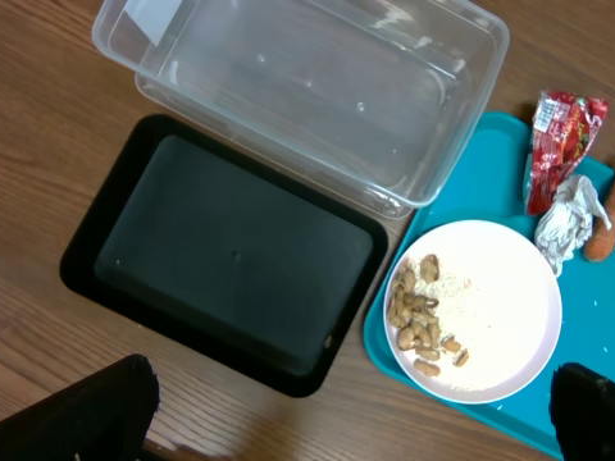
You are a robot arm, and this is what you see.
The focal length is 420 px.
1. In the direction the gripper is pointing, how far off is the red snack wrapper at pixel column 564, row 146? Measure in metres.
about 0.351 m
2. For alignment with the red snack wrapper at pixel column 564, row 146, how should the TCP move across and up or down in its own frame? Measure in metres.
right: 0.216 m / down: 0.036 m
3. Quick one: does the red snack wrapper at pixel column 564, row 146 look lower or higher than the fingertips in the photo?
higher
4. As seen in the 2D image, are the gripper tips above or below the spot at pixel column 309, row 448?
above
